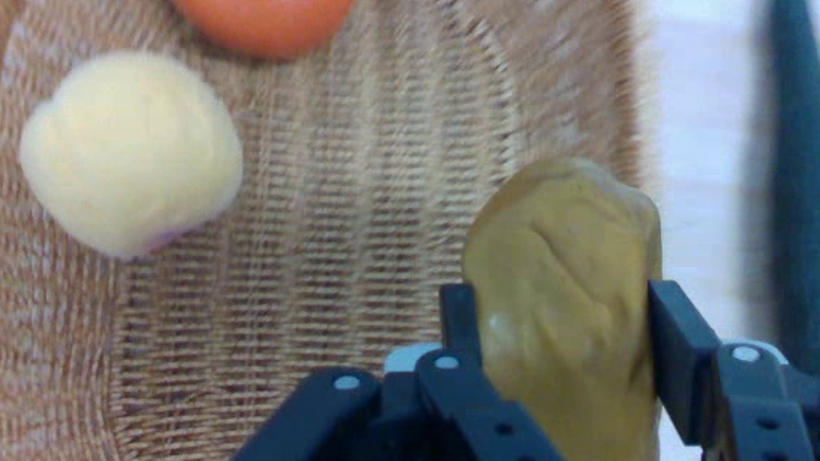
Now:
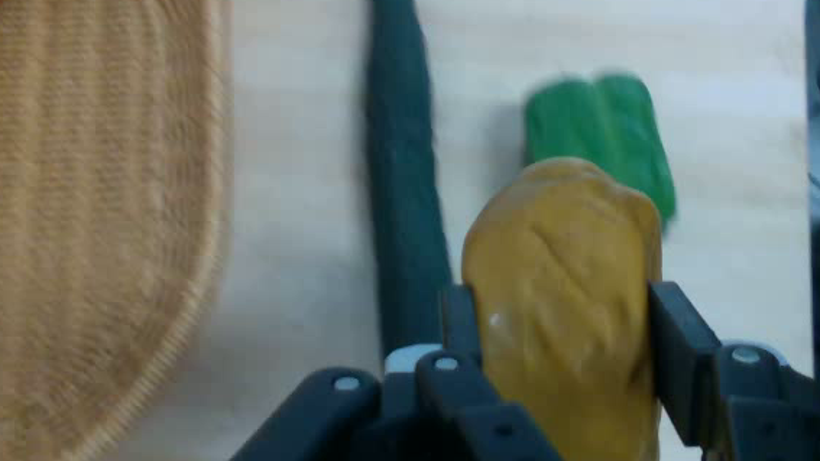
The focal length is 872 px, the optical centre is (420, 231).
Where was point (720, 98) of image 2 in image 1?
out of view
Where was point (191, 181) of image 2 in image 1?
hidden
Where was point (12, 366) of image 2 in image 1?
out of view
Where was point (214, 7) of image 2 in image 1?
[640, 96]
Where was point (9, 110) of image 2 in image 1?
[335, 179]
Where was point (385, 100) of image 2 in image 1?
[808, 207]
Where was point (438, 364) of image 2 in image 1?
on the gripper
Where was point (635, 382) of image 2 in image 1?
moved
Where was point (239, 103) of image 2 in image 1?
hidden
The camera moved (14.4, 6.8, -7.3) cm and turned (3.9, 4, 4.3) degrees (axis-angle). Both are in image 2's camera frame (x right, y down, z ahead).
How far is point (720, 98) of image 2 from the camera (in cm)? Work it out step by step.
Same point in image 1: out of view, so can't triangulate
Depth ≈ 45.6 cm
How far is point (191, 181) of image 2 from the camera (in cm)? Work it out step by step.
Same point in image 1: hidden, so can't triangulate
Depth ≈ 43.1 cm
